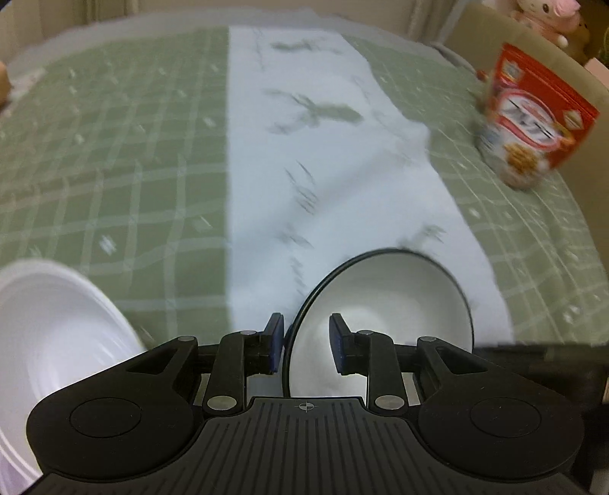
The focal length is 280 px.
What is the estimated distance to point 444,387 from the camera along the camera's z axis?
6.1 cm

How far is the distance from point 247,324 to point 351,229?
141 mm

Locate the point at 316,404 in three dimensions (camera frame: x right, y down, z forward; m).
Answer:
(0.003, 0.037, 0.061)

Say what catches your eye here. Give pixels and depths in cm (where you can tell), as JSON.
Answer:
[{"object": "red cereal box", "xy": [533, 114]}, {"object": "green checked tablecloth", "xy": [114, 152], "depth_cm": 28.7}]

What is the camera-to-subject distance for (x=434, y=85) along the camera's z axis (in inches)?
22.82

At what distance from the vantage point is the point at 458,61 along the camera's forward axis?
789 millimetres

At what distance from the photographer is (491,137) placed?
0.430 metres

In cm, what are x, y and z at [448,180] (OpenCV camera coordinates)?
(21.4, -10.4, 37.7)

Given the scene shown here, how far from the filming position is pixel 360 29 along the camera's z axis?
0.724 meters

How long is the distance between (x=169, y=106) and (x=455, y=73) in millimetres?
859

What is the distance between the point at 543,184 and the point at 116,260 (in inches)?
30.61

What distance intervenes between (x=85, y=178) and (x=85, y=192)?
26mm

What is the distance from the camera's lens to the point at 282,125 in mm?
364

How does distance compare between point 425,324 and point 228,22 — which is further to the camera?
point 228,22

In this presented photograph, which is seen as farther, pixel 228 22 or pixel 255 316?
pixel 228 22

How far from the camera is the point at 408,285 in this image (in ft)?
0.625

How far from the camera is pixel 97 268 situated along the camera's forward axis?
0.214 metres

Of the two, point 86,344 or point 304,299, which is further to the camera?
point 304,299
